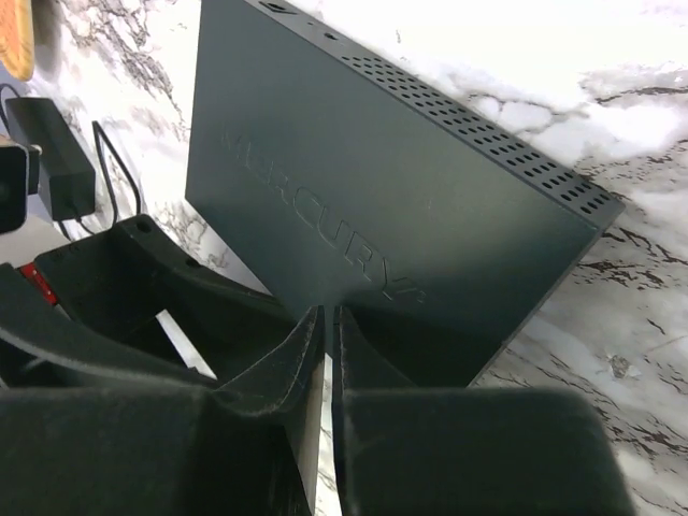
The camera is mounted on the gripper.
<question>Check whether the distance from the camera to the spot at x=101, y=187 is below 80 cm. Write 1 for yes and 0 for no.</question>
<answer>1</answer>
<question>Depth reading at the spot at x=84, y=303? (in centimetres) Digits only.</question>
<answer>19</answer>
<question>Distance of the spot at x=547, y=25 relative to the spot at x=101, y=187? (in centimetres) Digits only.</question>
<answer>38</answer>
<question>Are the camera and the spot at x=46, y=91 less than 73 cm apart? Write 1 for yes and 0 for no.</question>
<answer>1</answer>
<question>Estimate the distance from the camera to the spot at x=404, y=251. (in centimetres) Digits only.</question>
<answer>12</answer>
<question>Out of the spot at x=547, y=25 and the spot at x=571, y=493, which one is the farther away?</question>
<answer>spot at x=547, y=25</answer>
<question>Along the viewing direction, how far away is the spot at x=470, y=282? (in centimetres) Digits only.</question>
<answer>11</answer>
